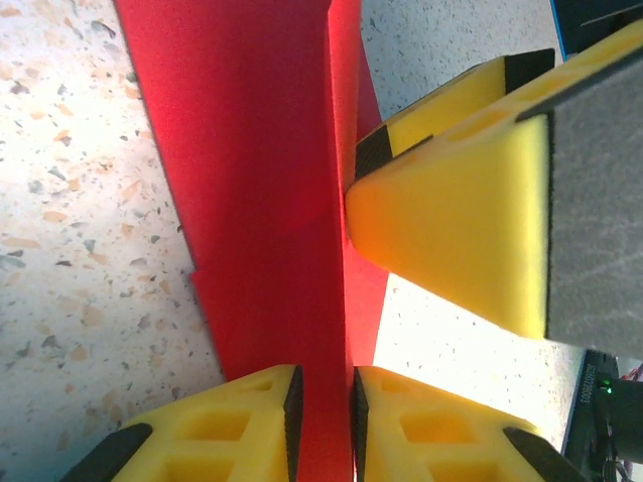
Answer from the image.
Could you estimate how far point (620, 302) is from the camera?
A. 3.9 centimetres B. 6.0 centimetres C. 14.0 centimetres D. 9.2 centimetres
B
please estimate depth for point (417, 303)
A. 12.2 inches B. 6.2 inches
B
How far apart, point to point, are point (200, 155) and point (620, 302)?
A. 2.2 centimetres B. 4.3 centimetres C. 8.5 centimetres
C
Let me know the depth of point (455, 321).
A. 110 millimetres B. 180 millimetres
B
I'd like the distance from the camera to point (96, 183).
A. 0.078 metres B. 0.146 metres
A
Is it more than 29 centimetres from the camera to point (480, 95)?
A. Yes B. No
B
